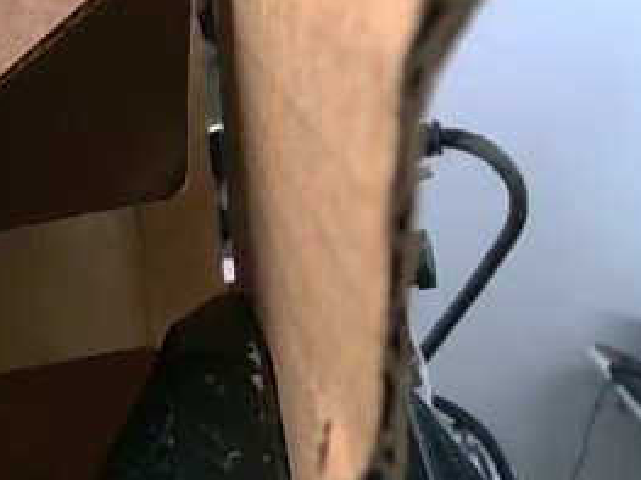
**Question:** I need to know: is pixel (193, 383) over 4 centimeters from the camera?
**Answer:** yes

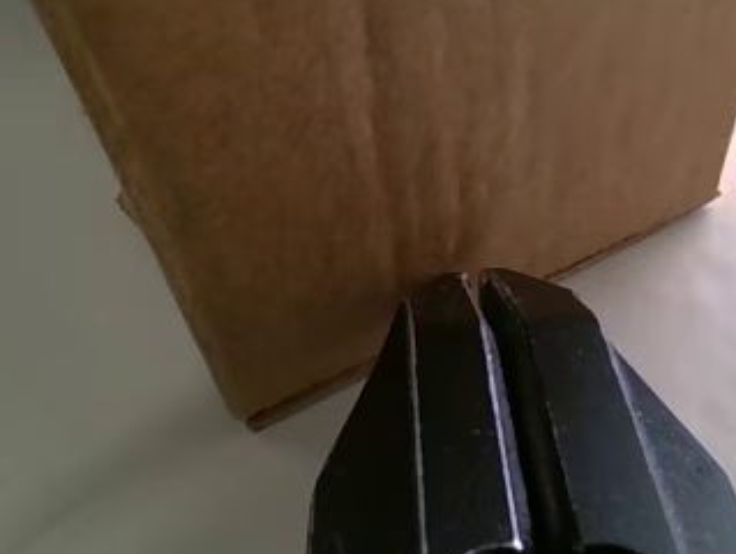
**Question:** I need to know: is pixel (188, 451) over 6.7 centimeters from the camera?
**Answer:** yes

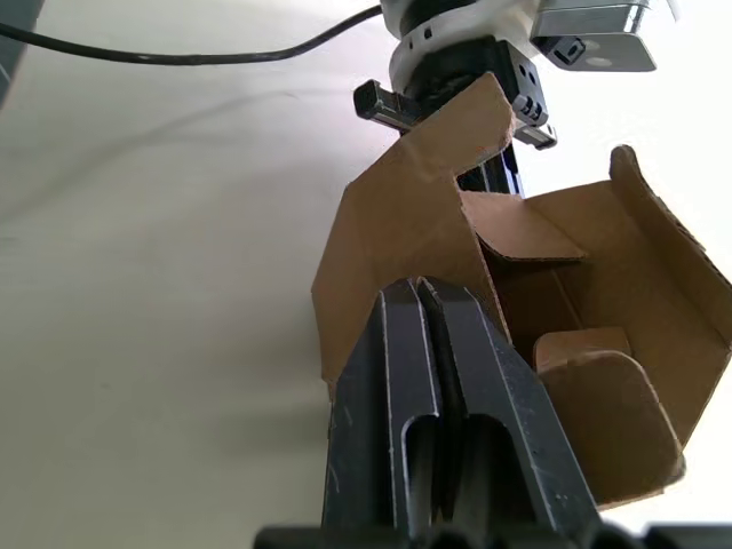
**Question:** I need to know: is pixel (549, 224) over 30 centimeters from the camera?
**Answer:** no

